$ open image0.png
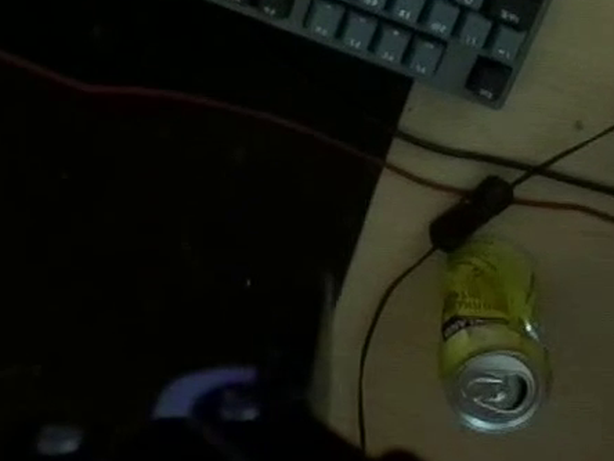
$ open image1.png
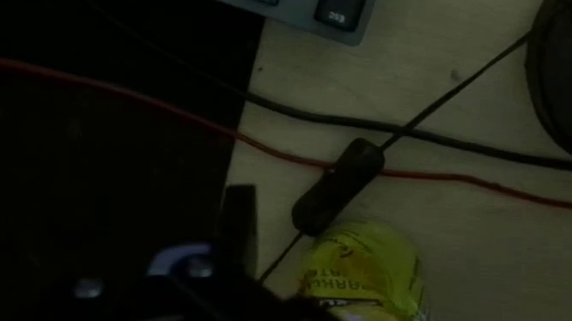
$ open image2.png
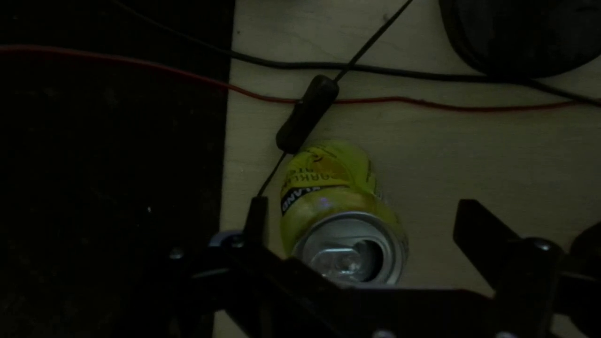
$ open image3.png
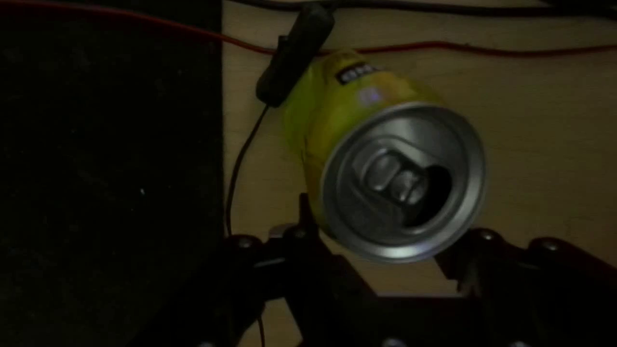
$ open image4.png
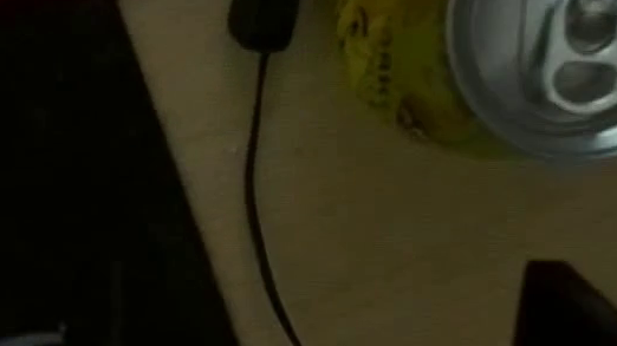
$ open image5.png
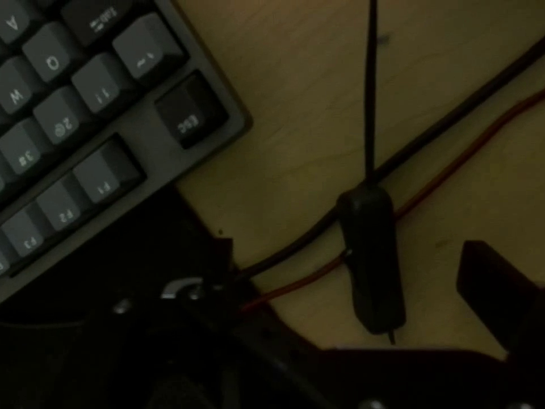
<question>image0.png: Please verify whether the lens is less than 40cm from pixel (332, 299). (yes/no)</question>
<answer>No</answer>
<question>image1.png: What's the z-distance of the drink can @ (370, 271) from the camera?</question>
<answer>28.0cm</answer>
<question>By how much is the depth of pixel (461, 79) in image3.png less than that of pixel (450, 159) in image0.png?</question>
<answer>40.0cm</answer>
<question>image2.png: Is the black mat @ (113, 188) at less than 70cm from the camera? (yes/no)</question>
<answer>Yes</answer>
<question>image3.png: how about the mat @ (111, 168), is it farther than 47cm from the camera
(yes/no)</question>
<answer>No</answer>
